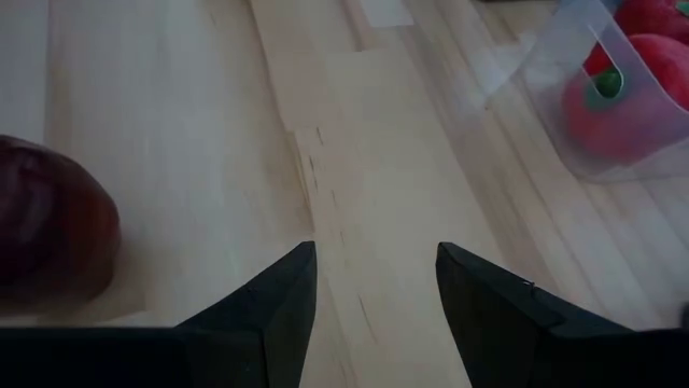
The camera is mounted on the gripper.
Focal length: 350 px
lateral gap to the red pepper at pixel (620, 128) - Right by 16 cm.
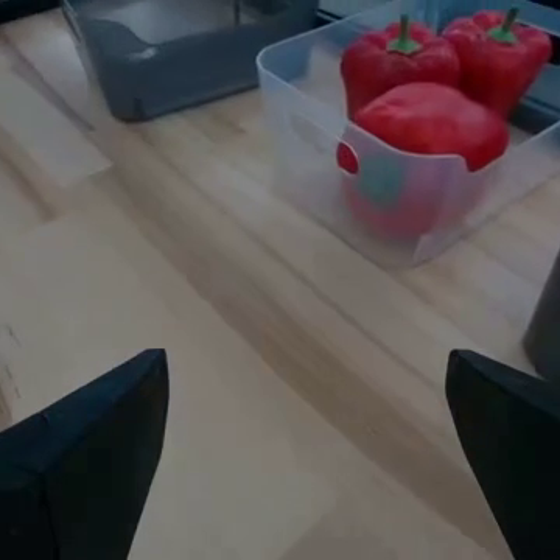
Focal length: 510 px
lateral gap to the red pepper at pixel (397, 55) - Right by 7 cm.
